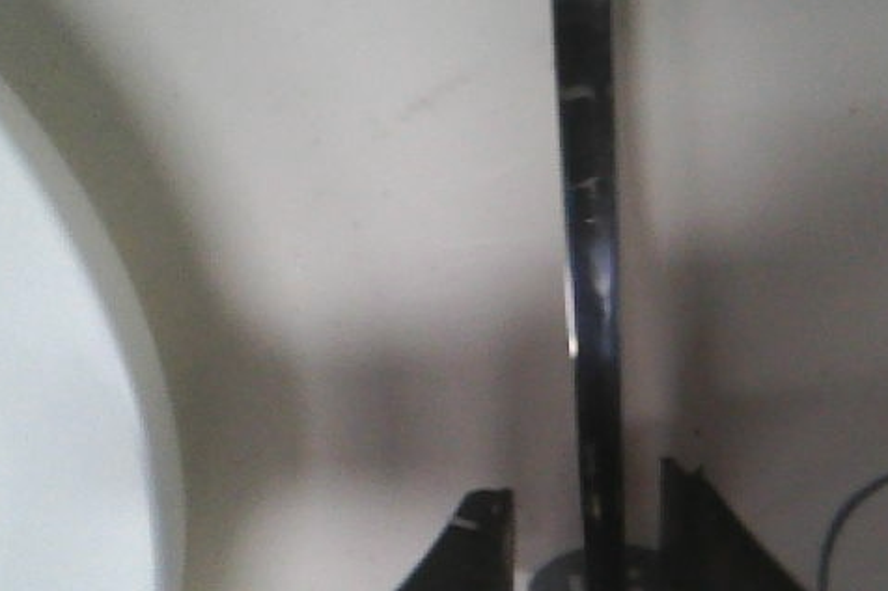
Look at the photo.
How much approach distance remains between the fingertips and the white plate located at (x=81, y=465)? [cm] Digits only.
2
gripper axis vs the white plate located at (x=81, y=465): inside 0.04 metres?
nope
